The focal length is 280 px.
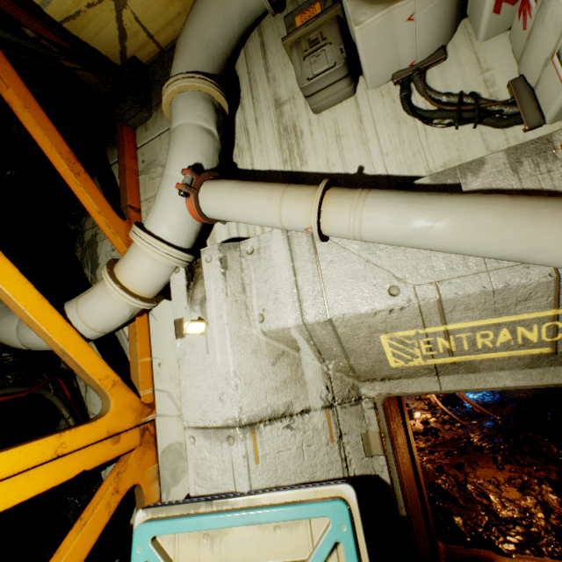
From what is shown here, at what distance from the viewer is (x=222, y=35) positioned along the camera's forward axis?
2730 millimetres

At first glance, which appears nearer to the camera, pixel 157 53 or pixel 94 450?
pixel 94 450

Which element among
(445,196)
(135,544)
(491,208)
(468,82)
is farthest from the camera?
(468,82)

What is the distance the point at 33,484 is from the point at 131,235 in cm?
211

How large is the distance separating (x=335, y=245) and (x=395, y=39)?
62.2 inches

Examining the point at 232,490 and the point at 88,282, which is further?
the point at 88,282

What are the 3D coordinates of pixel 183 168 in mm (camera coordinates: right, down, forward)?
(-882, -1016, 2531)

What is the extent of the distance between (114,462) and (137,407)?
1.08m

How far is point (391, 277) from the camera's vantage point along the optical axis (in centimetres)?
201

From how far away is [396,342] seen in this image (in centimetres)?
217

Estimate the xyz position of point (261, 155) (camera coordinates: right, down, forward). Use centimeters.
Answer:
(-21, -133, 298)

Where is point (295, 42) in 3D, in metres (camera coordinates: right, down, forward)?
(0.13, -2.09, 2.47)

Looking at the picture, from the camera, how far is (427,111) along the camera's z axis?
2242 millimetres

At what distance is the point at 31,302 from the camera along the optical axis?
2.46m

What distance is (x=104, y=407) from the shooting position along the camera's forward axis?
2.90m

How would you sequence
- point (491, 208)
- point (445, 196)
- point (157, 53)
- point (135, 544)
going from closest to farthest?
point (491, 208) → point (445, 196) → point (135, 544) → point (157, 53)

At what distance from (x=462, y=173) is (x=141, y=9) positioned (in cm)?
408

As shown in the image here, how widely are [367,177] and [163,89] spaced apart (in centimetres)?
209

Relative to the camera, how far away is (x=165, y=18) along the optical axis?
11.4 feet

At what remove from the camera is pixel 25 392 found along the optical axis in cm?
277

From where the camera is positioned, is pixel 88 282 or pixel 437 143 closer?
pixel 437 143

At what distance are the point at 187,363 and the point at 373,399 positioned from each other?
5.59 ft

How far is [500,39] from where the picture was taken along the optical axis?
211 cm
